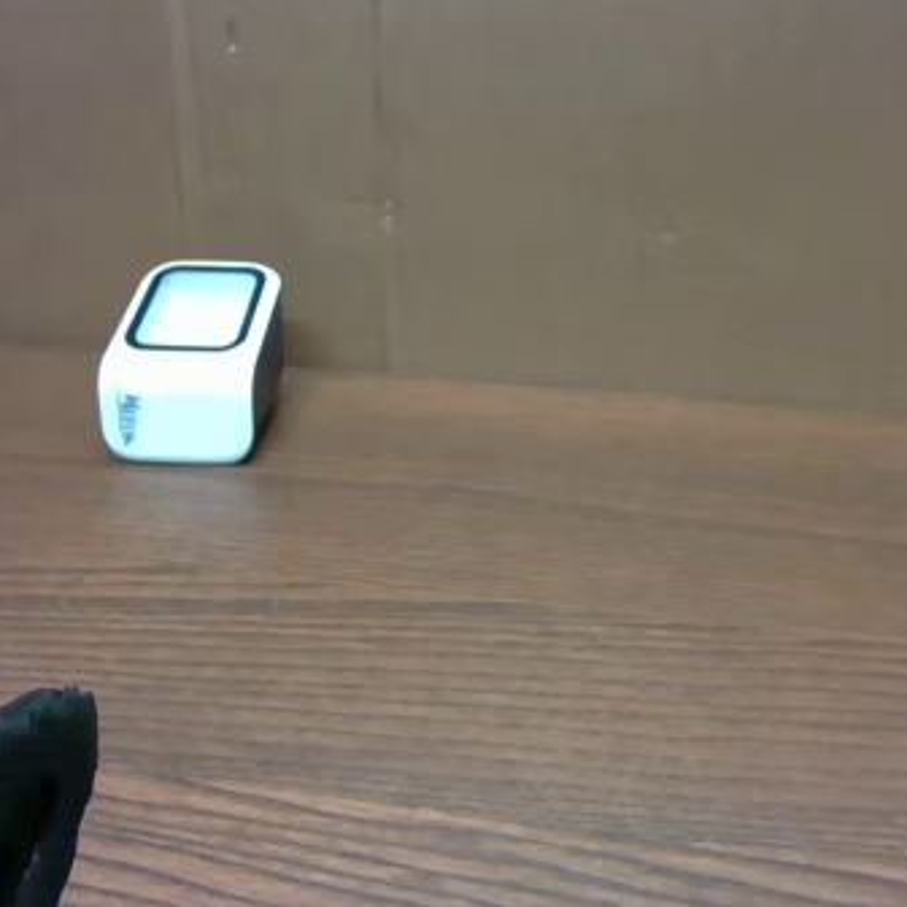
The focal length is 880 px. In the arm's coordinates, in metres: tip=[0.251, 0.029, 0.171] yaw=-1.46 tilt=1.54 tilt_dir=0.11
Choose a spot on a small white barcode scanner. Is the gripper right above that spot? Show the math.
Small white barcode scanner: at (187, 376)
Going straight down, the gripper lands: below the picture
Error right in the picture ≈ -0.179 m
Error up in the picture ≈ 0.381 m
Picture right, in the arm's axes = (cos(yaw), sin(yaw)) = (cos(-1.46), sin(-1.46)) = (0.111, -0.994)
Picture up, in the arm's axes = (-sin(yaw), cos(yaw)) = (0.994, 0.111)
Move = error right × picture right + error up × picture up = -0.179 × (0.111, -0.994) + 0.381 × (0.994, 0.111) = (0.359, 0.220) m
Goal = tip + move = (0.251, 0.029) + (0.359, 0.220) = (0.610, 0.249) m
Distance to move = √(0.359² + 0.220²) = 0.421 m
Lined up (within 0.02 m)? 0.421 ≥ 0.02, so no
